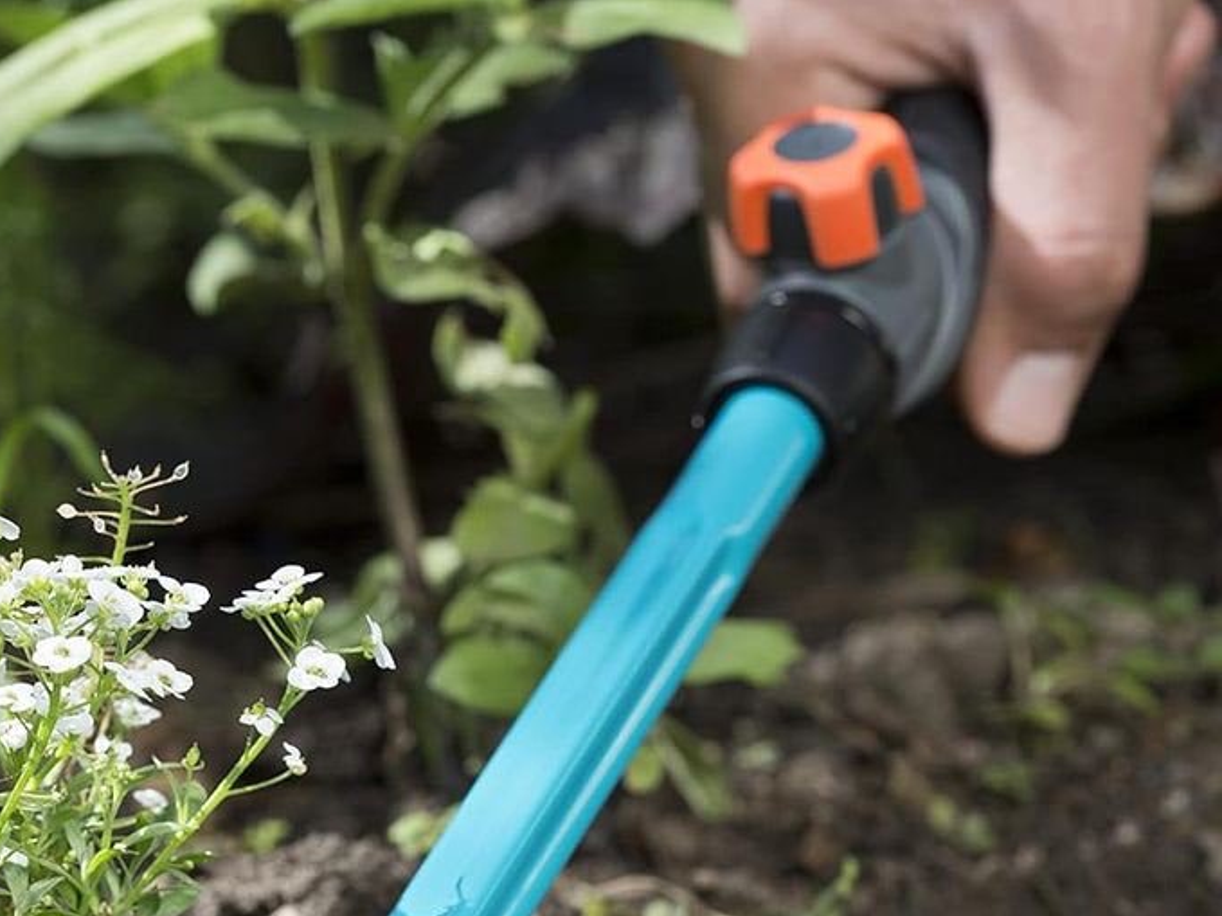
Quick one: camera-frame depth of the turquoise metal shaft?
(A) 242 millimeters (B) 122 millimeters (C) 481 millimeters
(C) 481 millimeters
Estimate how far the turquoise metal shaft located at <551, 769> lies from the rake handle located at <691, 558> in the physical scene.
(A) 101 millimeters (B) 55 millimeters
(B) 55 millimeters
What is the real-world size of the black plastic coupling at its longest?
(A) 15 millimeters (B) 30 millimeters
(B) 30 millimeters
